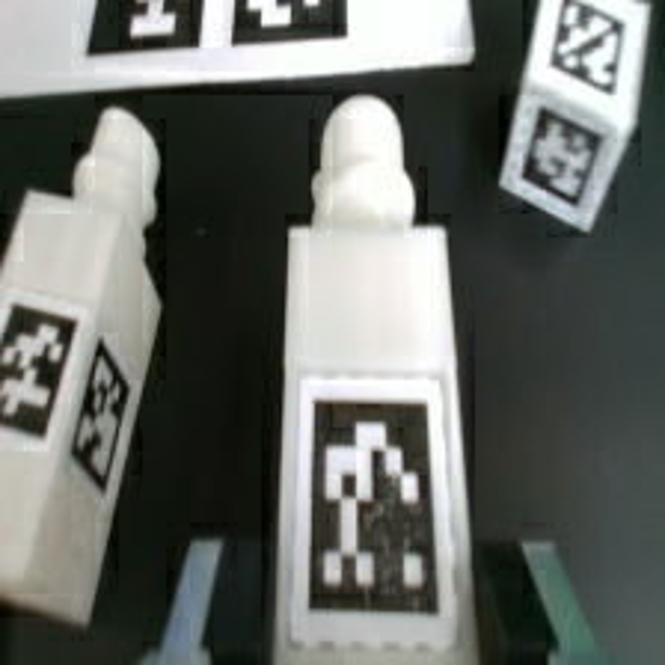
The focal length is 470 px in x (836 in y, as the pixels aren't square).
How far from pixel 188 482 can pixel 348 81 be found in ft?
0.342

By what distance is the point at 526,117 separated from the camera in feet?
0.491

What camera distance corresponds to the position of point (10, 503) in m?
0.112

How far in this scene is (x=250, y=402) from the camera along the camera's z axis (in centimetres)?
14.9

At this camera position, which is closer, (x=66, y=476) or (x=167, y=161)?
(x=66, y=476)

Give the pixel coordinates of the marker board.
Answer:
(268, 25)

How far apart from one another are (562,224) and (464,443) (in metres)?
0.060

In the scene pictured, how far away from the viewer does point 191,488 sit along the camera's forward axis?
14.2cm

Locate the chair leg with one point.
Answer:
(372,387)

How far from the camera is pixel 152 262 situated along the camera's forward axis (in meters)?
0.165

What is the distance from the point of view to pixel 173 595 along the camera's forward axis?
0.134m

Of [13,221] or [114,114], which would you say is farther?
[13,221]

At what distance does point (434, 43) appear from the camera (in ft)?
0.621

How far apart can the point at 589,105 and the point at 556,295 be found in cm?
3.5

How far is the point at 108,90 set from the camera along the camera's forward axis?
0.188 m

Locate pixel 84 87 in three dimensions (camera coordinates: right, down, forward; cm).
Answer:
(-10.2, -5.4, 18.9)

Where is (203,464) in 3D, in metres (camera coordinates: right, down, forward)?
(-0.041, 0.024, 0.144)

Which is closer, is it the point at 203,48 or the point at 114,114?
the point at 114,114

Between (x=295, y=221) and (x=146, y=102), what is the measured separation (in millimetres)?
68
